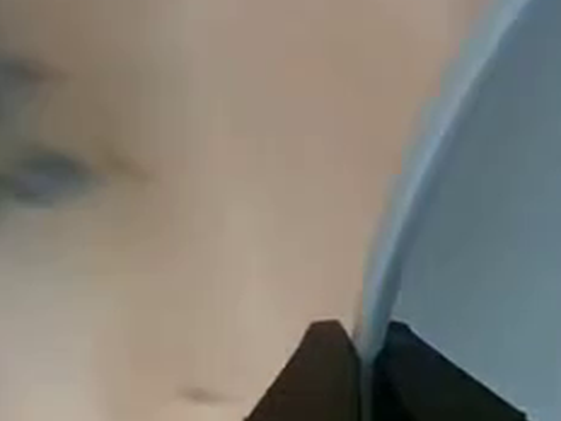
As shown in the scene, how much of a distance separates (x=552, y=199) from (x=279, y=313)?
165mm

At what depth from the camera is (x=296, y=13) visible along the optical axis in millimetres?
244

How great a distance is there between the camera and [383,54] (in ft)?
0.778

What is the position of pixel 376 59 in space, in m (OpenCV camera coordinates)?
(0.029, -0.046, 0.239)

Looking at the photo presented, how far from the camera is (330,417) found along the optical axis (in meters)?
0.075

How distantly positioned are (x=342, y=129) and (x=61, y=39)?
0.107 m

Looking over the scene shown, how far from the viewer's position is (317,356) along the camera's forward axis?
0.305 feet

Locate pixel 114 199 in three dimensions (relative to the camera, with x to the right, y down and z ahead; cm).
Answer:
(-6.0, -0.4, 28.6)

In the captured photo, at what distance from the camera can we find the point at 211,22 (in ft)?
0.838

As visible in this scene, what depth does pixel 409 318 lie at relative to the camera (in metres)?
0.117

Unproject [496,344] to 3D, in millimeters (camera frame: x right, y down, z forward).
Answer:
(35, 21, 124)

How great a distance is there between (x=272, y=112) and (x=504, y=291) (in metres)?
0.146

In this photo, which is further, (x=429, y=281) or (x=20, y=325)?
(x=20, y=325)

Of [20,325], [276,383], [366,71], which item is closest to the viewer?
[276,383]

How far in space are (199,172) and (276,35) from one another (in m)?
0.055

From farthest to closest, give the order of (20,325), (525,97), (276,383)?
(20,325) > (525,97) > (276,383)

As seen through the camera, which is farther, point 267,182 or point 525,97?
point 267,182

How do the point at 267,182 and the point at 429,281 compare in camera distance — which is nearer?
the point at 429,281

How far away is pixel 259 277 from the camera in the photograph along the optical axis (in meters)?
0.273

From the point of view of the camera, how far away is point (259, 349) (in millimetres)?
280

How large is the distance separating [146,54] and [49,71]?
0.134 feet

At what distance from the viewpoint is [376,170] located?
24.7 cm

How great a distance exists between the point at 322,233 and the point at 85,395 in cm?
12.8
